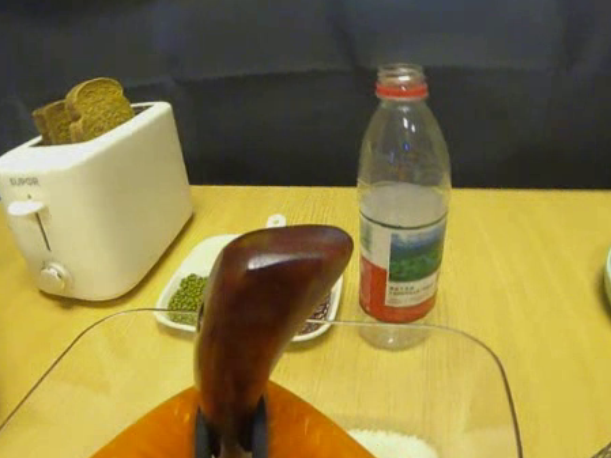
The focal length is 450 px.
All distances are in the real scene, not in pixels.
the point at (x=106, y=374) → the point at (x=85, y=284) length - 11 centimeters
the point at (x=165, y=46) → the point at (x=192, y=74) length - 8 centimeters
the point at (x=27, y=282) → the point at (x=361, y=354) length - 37 centimeters
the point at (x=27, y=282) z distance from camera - 43 centimeters
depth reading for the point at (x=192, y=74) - 68 centimeters
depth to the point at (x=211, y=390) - 10 centimeters
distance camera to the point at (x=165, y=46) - 66 centimeters
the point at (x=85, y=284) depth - 37 centimeters
